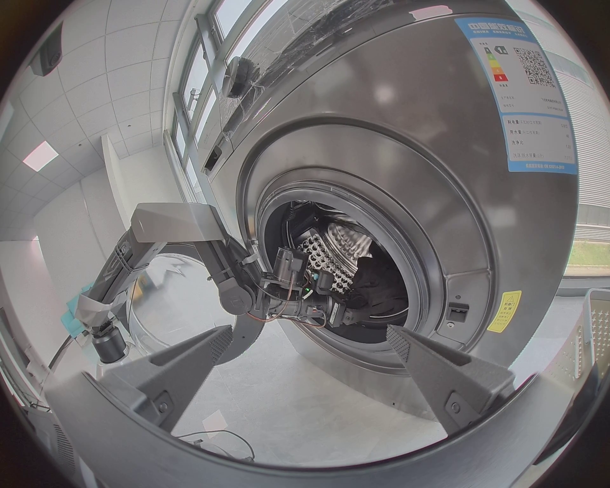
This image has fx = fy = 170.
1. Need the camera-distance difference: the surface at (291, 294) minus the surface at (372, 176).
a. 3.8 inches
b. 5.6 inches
b
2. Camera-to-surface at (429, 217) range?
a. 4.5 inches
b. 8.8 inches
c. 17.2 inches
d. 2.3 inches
a
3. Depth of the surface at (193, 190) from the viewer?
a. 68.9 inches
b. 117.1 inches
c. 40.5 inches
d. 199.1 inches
b
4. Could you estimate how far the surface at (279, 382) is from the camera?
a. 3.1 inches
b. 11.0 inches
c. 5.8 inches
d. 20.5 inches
d
